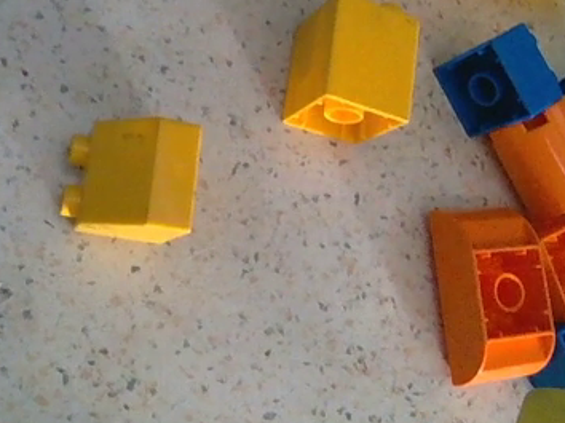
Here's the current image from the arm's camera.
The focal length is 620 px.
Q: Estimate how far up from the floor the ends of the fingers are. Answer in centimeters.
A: approximately 10.2 centimetres
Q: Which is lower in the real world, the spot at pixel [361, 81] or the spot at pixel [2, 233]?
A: the spot at pixel [2, 233]
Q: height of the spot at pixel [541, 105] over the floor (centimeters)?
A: approximately 3.1 centimetres
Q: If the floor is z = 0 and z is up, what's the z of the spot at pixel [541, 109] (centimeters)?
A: approximately 3.1 centimetres
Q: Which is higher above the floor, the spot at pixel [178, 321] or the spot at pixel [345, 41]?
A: the spot at pixel [345, 41]
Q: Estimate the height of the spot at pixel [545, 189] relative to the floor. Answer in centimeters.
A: approximately 1.9 centimetres
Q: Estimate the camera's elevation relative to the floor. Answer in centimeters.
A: approximately 19.4 centimetres
